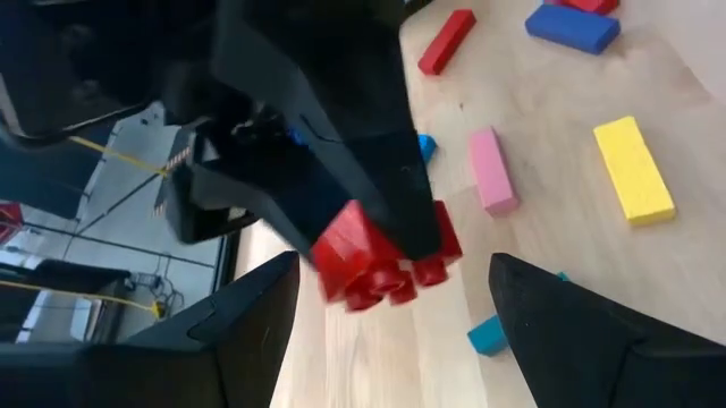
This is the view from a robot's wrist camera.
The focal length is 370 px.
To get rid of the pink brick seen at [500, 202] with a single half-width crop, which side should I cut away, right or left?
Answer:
Right
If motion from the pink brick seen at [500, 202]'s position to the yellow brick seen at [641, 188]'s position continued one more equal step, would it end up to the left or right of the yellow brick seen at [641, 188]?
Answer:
Right
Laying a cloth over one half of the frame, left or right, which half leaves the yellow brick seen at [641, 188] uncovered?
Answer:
Left
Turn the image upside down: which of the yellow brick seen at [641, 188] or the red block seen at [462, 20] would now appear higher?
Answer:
The yellow brick
